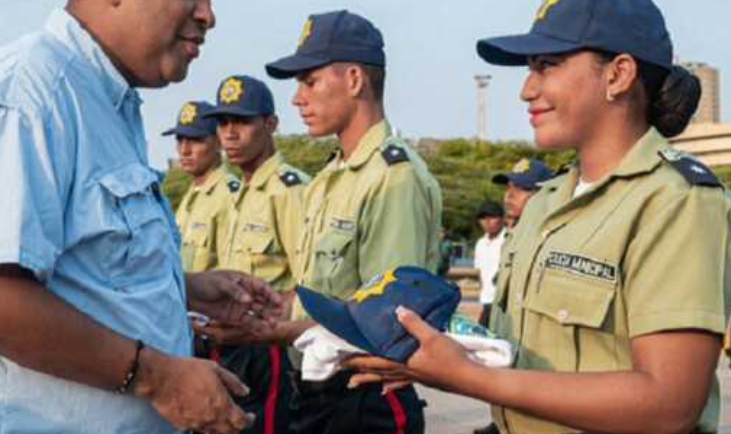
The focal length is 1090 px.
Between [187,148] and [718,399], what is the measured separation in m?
4.94

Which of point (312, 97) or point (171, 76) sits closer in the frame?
point (171, 76)

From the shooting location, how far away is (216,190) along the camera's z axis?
21.4 feet

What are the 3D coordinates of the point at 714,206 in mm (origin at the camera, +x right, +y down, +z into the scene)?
(724, -21, 2225)

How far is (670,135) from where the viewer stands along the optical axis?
2.54 metres

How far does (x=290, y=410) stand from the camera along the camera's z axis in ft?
14.2

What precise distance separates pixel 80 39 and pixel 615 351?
51.2 inches

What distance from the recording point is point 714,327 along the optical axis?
2.12 metres

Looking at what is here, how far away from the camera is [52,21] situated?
2354mm

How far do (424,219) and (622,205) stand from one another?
1835mm

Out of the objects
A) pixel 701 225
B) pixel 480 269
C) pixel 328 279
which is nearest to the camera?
pixel 701 225

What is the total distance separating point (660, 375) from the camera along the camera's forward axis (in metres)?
2.12

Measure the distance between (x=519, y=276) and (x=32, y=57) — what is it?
1.16 metres

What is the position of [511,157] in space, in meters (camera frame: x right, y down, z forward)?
(7.06, -2.88, 52.47)

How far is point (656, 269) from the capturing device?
7.13 ft

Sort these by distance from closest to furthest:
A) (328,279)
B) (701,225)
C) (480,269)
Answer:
1. (701,225)
2. (328,279)
3. (480,269)

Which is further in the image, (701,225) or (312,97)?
(312,97)

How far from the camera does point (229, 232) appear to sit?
18.6 feet

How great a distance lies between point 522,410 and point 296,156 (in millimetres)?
42258

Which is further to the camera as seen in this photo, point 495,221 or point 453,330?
point 495,221

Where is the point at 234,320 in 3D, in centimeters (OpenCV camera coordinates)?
(-37, 29, 314)

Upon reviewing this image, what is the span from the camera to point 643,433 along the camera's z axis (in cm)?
212

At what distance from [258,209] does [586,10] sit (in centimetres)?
329
